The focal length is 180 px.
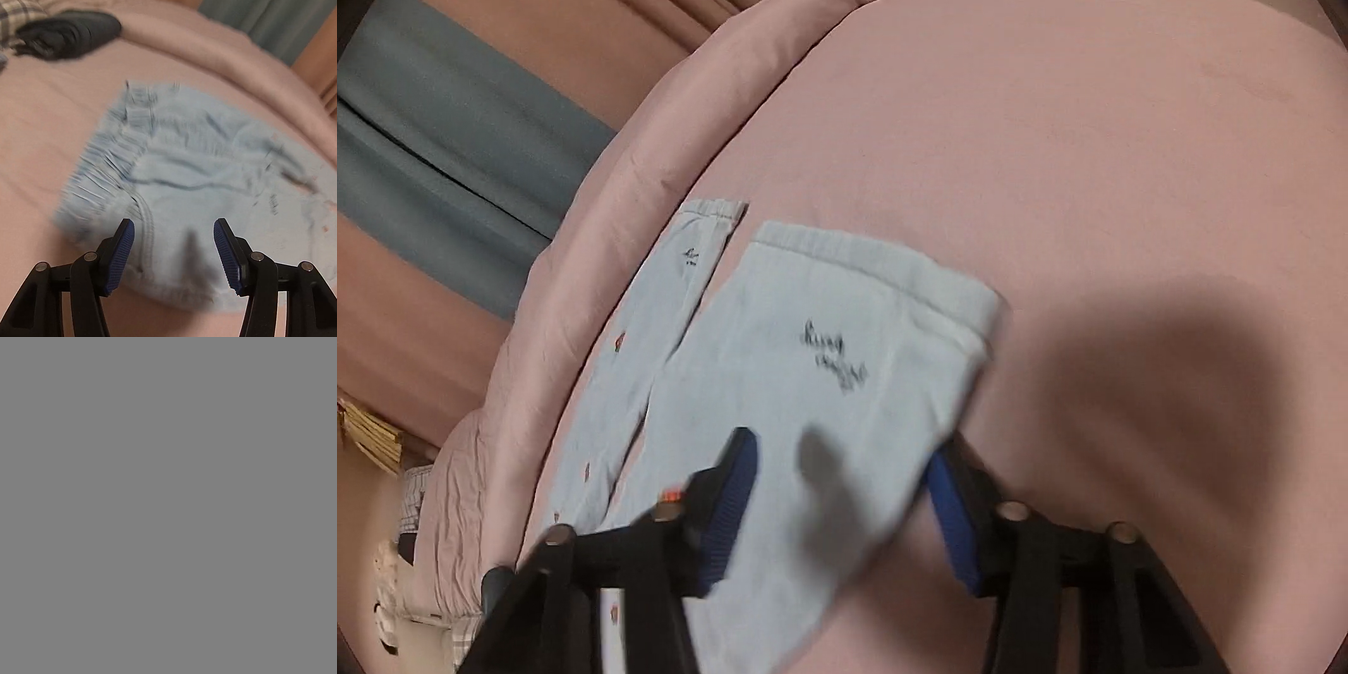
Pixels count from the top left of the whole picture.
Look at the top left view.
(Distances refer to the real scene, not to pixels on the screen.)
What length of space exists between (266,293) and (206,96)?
0.270 metres

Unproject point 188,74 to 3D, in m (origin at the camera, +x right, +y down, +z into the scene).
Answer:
(0.044, -0.219, 0.377)

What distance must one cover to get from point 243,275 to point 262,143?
0.842ft

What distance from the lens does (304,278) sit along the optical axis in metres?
0.049

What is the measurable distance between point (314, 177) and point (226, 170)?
271 mm

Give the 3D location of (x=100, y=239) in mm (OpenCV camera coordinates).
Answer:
(-56, 57, 130)

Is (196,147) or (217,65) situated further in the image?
(217,65)

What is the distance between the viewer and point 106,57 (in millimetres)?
313

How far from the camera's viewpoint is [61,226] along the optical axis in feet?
0.408

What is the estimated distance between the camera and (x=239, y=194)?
0.646 feet

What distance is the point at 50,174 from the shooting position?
0.145m

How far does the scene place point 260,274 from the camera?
0.058m

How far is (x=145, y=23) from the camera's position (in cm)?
37.6

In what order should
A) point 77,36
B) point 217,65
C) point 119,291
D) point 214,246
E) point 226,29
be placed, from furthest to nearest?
point 226,29, point 217,65, point 77,36, point 214,246, point 119,291

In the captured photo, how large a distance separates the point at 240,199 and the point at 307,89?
1.034 m

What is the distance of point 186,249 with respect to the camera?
0.473 ft

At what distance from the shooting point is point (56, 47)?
0.236 meters

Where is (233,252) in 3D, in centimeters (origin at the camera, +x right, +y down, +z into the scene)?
(3.2, 4.1, 7.7)

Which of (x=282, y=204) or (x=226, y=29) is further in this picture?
(x=226, y=29)

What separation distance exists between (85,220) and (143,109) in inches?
5.84

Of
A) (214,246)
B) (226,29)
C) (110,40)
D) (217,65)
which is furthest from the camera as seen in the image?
(226,29)

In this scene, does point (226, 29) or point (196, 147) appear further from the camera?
point (226, 29)

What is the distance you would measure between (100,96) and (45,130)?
98 mm
